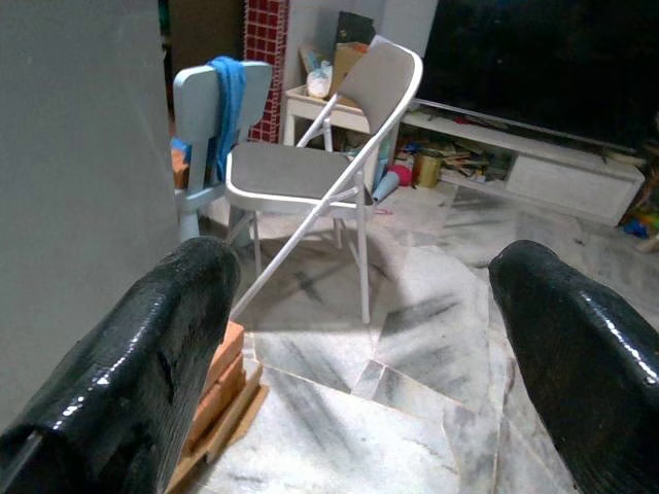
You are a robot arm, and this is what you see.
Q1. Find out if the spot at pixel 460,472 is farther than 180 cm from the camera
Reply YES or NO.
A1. NO

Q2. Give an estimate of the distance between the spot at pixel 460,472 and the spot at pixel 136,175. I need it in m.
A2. Roughly 0.865 m in a straight line.

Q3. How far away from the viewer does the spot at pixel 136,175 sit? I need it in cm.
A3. That's 58.2 cm.

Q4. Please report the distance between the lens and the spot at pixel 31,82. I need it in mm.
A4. Roughly 398 mm.

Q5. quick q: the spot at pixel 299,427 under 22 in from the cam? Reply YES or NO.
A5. NO

